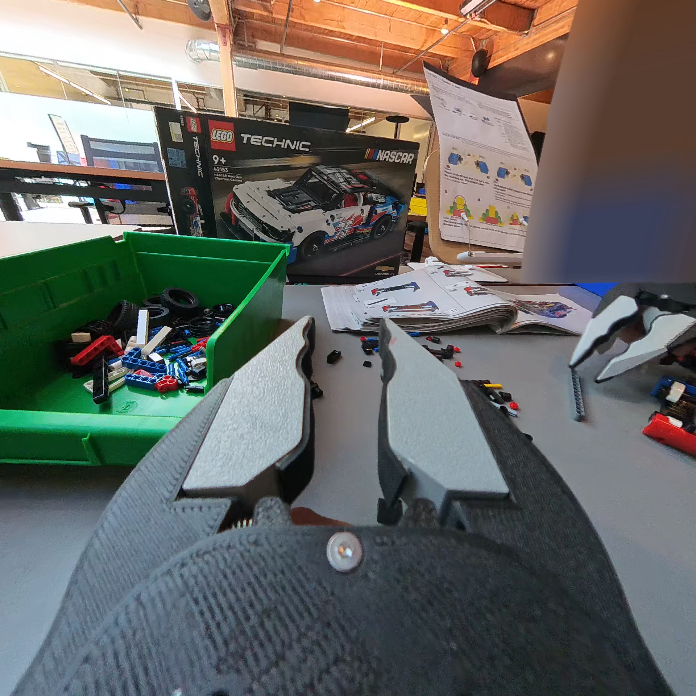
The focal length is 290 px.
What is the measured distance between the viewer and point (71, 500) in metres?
0.174

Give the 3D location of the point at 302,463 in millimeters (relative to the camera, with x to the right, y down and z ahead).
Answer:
(-11, 28, 72)

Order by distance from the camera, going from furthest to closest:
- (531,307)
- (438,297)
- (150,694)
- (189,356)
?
(531,307)
(438,297)
(189,356)
(150,694)

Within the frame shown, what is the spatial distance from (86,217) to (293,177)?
2173 mm

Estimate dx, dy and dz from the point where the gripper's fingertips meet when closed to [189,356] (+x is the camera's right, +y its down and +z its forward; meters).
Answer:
(-0.165, 0.023, 0.151)

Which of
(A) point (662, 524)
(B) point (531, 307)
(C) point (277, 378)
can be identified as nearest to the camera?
(C) point (277, 378)

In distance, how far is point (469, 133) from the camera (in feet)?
2.128

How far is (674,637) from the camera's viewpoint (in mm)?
141

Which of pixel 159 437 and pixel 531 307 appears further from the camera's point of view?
pixel 531 307

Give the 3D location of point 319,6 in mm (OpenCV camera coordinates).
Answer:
(-464, -5641, 4827)

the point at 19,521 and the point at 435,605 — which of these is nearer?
the point at 435,605

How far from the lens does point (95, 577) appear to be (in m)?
0.050

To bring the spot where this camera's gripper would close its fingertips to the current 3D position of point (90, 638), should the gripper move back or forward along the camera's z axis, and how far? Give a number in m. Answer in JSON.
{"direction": "back", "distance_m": 0.109}

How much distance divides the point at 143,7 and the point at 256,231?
7464 mm

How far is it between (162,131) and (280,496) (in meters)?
0.625

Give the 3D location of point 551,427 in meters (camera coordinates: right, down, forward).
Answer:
(0.186, 0.073, 0.268)

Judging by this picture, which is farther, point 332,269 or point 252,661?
point 332,269

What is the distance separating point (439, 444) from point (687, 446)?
1.054 ft

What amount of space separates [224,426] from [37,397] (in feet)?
0.914

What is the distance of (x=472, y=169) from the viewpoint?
2.078ft

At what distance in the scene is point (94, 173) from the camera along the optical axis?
54.19 inches

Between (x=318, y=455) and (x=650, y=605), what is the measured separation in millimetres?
199

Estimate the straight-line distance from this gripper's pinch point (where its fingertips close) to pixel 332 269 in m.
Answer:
0.516

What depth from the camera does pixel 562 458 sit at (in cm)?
23.7

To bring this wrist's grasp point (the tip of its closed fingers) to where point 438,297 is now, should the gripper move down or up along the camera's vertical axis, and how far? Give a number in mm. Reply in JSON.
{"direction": "up", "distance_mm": 68}

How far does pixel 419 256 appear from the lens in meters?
2.421

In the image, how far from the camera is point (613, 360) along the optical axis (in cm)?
31.3
